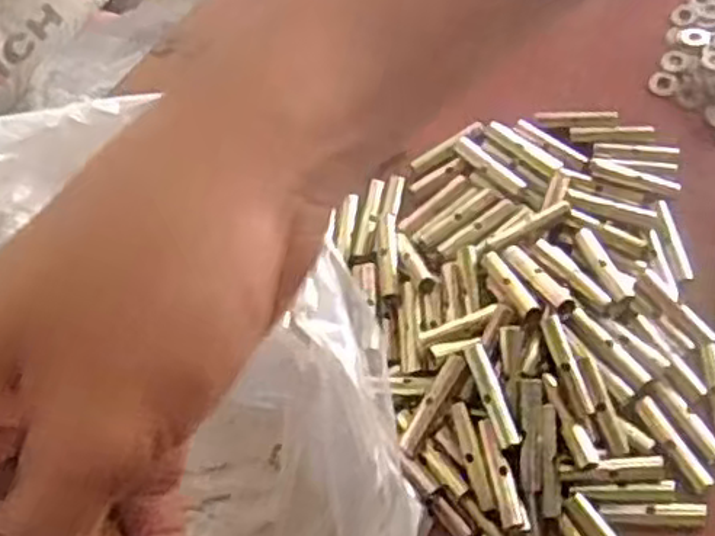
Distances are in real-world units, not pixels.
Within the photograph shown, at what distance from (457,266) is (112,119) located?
0.150 meters

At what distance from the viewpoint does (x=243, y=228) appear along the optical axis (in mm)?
195

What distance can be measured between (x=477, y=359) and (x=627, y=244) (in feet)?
0.275

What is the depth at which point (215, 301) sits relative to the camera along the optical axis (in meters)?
0.193

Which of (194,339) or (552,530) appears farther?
(552,530)

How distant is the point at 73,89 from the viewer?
0.882 metres

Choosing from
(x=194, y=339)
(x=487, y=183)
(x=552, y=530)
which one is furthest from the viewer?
(x=487, y=183)

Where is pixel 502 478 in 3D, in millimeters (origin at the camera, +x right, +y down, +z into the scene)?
(50, 71, 302)

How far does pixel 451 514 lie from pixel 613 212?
0.136m

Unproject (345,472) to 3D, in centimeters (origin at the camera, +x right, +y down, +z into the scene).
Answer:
(-0.2, 5.6, 25.3)

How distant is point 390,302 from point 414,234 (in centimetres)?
3.2

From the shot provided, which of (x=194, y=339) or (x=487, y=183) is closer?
(x=194, y=339)

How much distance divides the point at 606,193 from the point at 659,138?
0.124 feet

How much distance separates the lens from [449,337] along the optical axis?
326 mm

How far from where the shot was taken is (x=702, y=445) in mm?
309

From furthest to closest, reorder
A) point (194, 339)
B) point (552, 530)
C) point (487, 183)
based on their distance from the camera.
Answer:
point (487, 183), point (552, 530), point (194, 339)

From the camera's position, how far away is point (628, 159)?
0.365 m

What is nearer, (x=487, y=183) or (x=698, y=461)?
(x=698, y=461)

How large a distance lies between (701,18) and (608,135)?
0.086 meters

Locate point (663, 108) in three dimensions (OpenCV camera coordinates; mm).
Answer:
(138, -72, 376)

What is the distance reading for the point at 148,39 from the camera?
90.9 centimetres

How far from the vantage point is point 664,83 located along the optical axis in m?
0.386

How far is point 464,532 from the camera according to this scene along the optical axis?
31.1cm
